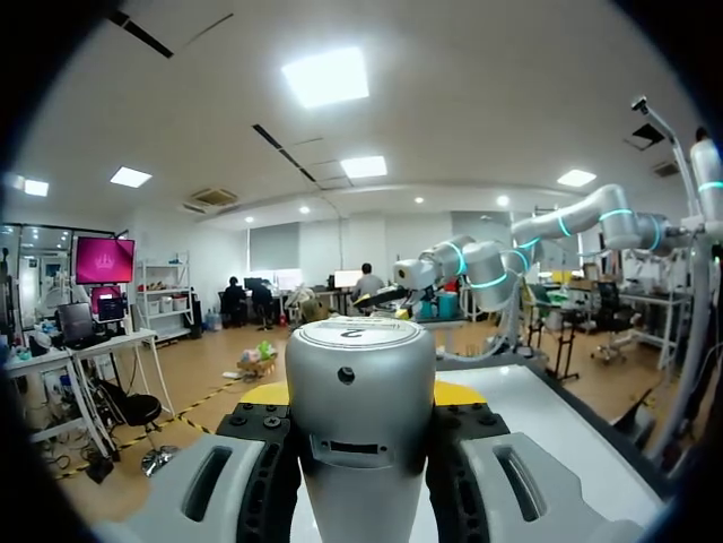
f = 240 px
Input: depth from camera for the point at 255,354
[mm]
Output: 2361 millimetres.
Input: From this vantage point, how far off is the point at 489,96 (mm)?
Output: 1468 millimetres.
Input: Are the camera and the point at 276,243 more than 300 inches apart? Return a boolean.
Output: False
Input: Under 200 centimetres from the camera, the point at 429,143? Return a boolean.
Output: False
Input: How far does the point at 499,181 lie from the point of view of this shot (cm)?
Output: 344.9 centimetres.
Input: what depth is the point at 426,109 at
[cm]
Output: 181.9 centimetres.
